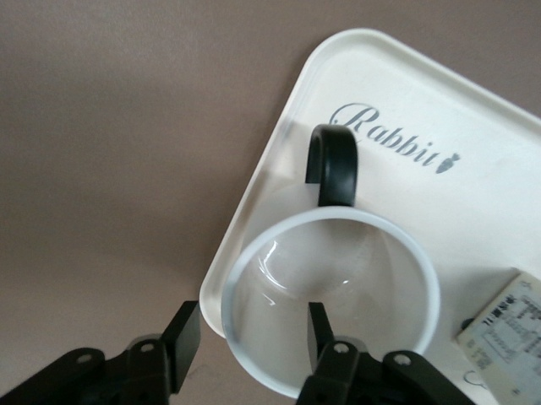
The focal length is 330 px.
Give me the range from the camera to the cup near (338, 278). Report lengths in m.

0.231 metres

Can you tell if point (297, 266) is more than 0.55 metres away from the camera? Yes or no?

no

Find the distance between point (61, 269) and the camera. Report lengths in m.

0.232 metres

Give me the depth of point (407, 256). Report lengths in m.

0.150 metres

